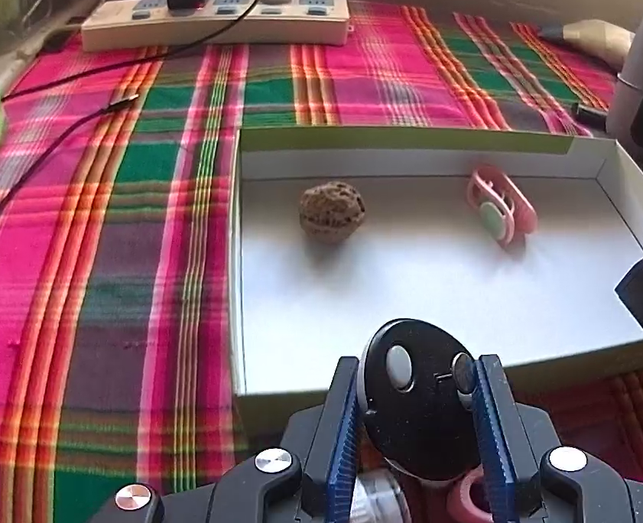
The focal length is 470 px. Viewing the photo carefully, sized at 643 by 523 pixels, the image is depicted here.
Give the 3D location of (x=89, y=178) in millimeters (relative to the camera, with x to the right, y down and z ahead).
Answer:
(-143, -48, 259)

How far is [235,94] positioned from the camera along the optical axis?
1.075 ft

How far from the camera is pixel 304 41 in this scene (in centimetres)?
39.2

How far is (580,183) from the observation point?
282mm

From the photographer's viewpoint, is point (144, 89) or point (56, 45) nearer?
point (144, 89)

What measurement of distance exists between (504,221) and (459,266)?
0.035m

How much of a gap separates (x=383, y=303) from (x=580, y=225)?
141 millimetres

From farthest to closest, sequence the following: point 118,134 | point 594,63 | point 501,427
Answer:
point 594,63, point 118,134, point 501,427

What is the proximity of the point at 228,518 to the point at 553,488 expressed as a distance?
0.055m

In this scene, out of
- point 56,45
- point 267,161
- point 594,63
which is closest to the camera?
point 267,161

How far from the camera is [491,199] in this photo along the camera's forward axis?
0.789ft

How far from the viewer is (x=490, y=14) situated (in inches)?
21.83

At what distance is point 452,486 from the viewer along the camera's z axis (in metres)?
0.159

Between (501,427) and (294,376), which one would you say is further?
(294,376)

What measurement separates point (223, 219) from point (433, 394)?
0.543 feet

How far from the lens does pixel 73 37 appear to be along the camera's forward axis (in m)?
0.407

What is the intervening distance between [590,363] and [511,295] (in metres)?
0.060

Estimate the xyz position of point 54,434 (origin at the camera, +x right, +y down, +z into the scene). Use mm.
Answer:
(-114, 70, 164)

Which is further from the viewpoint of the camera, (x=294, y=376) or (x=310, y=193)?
(x=310, y=193)

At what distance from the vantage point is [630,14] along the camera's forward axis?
525 mm

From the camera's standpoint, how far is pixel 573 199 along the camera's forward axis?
270 millimetres

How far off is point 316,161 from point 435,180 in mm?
72

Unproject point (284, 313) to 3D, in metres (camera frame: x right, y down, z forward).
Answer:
(-0.016, 0.023, 0.207)
